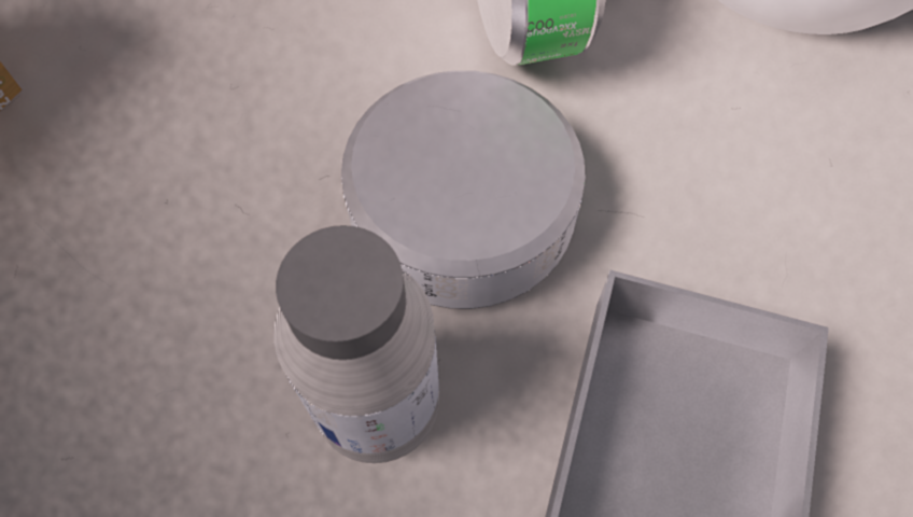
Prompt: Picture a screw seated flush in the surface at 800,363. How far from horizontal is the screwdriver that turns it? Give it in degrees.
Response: 0 deg

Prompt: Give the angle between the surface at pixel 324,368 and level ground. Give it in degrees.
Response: 66 deg

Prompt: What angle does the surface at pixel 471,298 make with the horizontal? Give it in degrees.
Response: 90 deg

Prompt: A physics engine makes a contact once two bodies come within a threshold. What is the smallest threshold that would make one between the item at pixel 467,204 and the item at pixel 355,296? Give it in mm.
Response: 16 mm

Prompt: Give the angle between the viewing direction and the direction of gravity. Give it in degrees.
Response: 26 deg

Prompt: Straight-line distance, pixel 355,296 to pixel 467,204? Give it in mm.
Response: 91 mm

